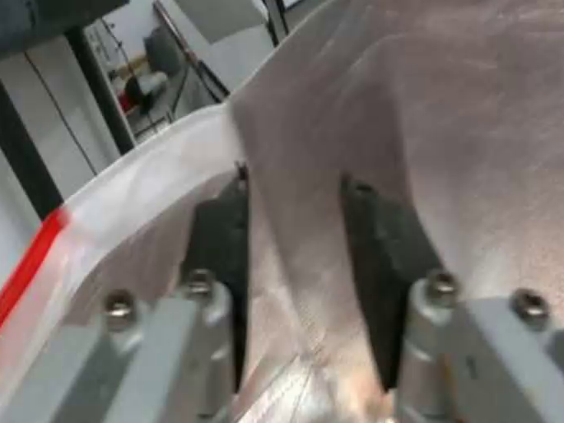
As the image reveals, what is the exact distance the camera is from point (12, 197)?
2.691 ft

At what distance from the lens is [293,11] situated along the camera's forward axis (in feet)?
9.068

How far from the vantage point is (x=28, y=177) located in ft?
2.444

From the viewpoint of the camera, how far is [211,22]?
1814mm
